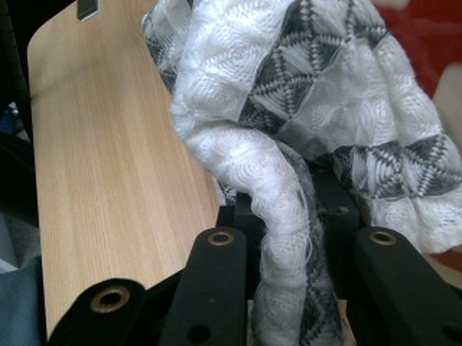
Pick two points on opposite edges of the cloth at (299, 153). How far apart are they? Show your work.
True span ≈ 5.8 cm
Edge pixels: (220, 184), (432, 103)
Apparent span = √((432 − 220)² + (184 − 103)²) = 227 px
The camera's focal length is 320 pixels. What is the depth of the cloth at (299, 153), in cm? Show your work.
Distance from the camera = focal length × true span ÷ apparent span = 320 × 5.8 ÷ 227 = 8.2 cm
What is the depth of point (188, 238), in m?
0.164
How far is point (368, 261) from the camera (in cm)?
6.5
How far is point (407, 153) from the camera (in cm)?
8.2
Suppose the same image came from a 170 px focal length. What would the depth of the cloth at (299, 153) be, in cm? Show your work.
Distance from the camera = focal length × true span ÷ apparent span = 170 × 5.8 ÷ 227 = 4.3 cm
